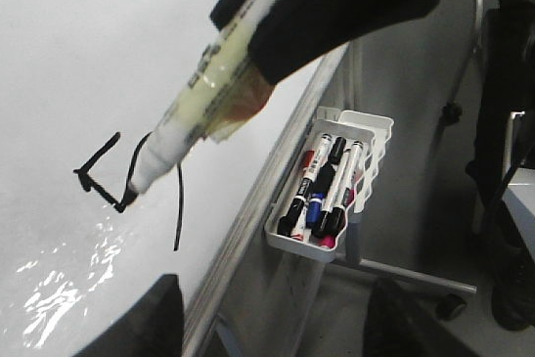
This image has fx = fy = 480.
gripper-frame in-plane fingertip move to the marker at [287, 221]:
Right by 1.9 cm; down by 17.3 cm
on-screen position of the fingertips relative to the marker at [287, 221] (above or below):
Below
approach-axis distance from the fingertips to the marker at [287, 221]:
39.6 cm
